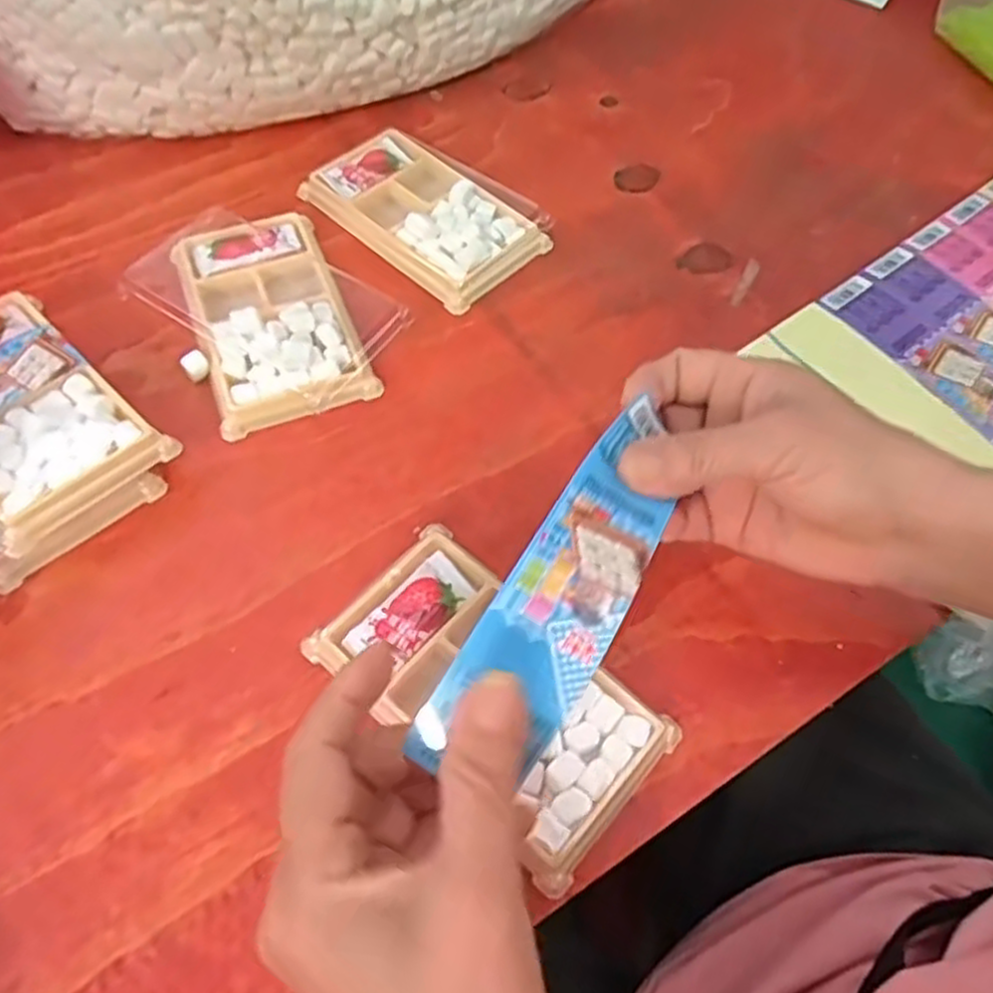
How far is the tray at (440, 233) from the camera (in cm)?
44.3
